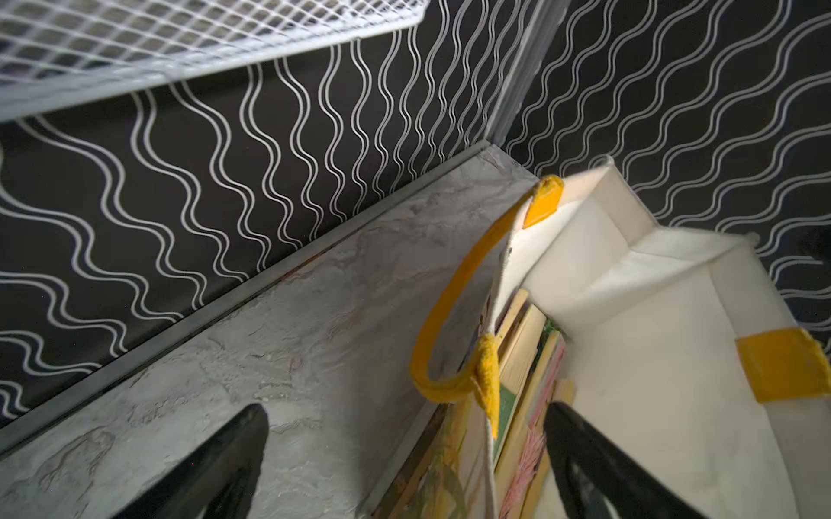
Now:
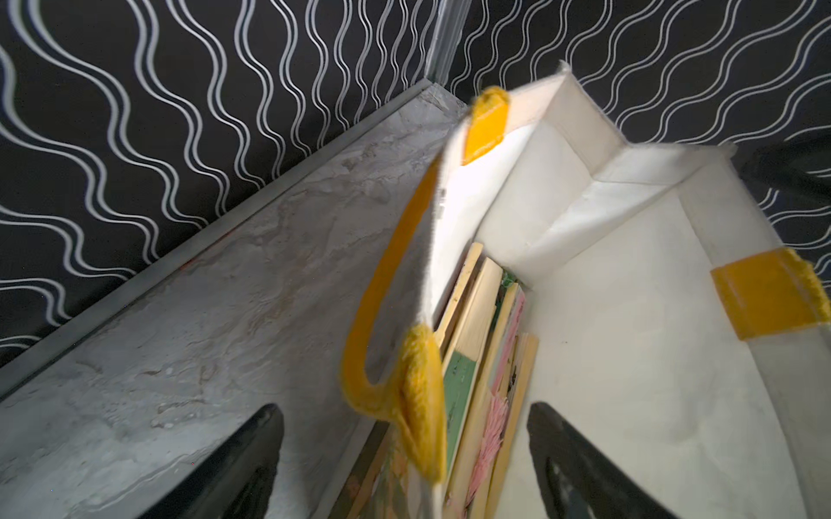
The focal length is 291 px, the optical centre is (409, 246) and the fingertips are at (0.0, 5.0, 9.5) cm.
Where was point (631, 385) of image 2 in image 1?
[663, 435]
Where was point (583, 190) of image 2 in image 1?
[621, 257]
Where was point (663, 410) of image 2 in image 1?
[688, 461]
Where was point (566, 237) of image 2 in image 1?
[608, 295]
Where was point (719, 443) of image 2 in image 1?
[736, 493]
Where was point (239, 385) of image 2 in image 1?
[317, 379]
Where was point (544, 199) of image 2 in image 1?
[587, 260]
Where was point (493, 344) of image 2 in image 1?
[532, 384]
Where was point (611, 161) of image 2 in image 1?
[646, 237]
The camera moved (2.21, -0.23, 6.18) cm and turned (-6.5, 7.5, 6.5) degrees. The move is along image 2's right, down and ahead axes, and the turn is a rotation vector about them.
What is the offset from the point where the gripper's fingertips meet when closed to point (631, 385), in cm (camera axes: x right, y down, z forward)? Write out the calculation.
Same point in image 1: (663, 435)
Lens distortion: small, but non-square pixels can throw off triangulation
Depth ≈ 21.4 cm
Right of the camera ≈ 16.4 cm
Down from the camera ≈ 9.7 cm
Offset = (right, down, depth) - fingertips = (16.4, 9.7, 21.4) - (0.0, 5.0, 9.5) = (16.4, 4.7, 11.9) cm
Between the fingers? no
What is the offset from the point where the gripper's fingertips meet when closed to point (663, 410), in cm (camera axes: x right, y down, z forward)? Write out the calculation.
Same point in image 1: (688, 461)
Lens distortion: small, but non-square pixels can throw off triangulation
Depth ≈ 19.2 cm
Right of the camera ≈ 16.8 cm
Down from the camera ≈ 10.3 cm
Offset = (right, down, depth) - fingertips = (16.8, 10.3, 19.2) - (0.0, 5.0, 9.5) = (16.8, 5.3, 9.7) cm
Between the fingers? no
